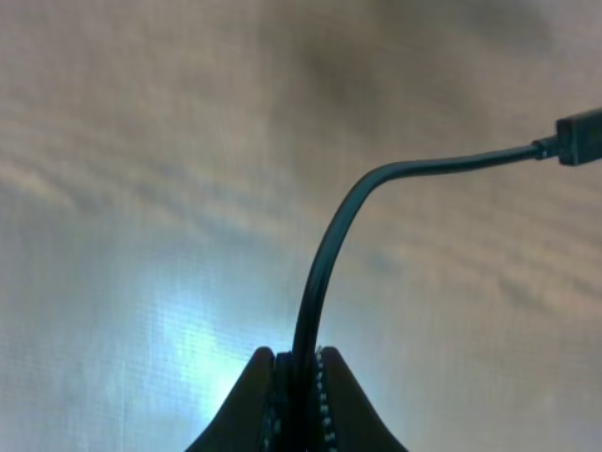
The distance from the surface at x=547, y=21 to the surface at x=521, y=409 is 22.5 cm.
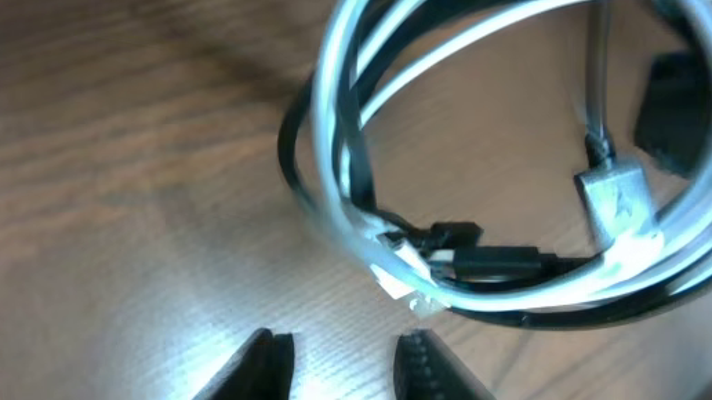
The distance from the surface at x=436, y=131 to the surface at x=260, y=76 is 11.7 cm.
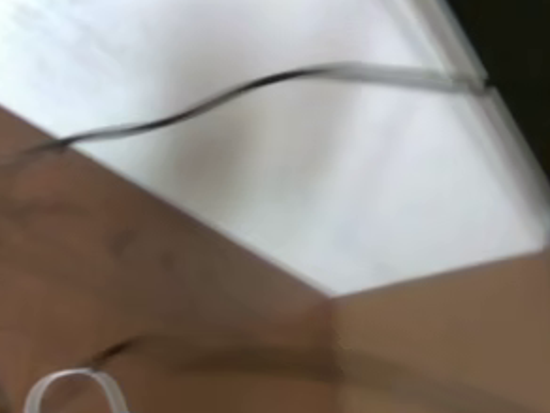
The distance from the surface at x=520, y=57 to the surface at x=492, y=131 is 8.6 cm.
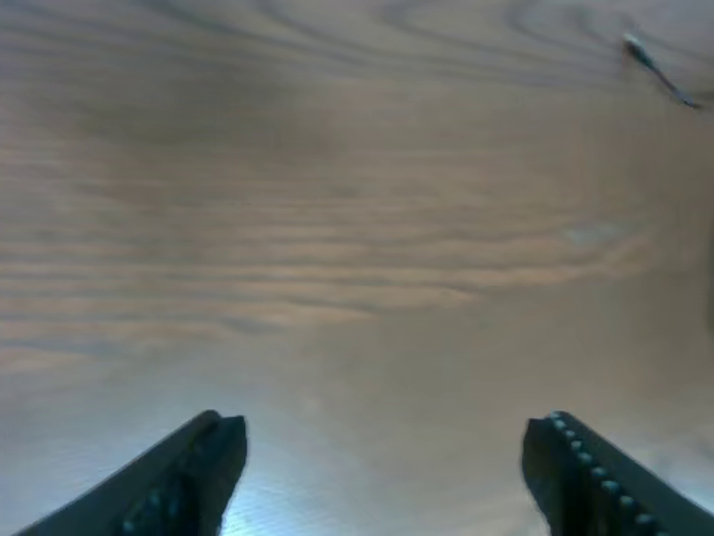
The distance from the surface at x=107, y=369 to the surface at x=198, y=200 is 12.0 cm.
